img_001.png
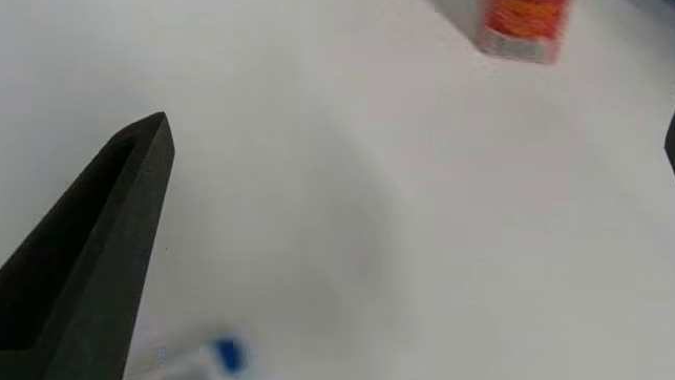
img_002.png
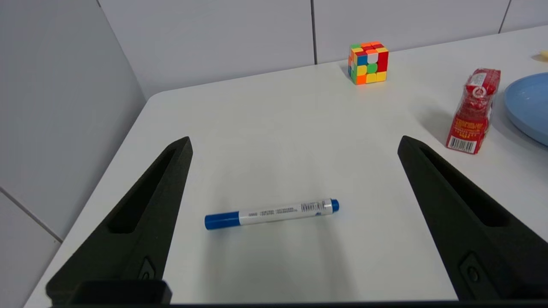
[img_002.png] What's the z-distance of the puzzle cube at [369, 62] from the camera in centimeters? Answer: about 48.2 cm
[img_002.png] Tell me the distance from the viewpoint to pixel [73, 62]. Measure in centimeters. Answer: about 40.4 cm
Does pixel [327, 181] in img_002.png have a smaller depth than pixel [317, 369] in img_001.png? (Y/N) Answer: N
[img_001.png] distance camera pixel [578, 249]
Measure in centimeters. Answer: about 27.1 cm
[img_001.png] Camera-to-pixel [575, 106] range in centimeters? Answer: about 29.9 cm
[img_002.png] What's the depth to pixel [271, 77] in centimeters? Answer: about 59.3 cm
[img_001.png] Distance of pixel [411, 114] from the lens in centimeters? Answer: about 30.5 cm
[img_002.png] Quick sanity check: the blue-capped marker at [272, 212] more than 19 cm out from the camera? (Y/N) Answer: Y
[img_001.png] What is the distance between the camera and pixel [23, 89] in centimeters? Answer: about 32.9 cm
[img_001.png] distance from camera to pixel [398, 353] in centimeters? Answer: about 26.0 cm
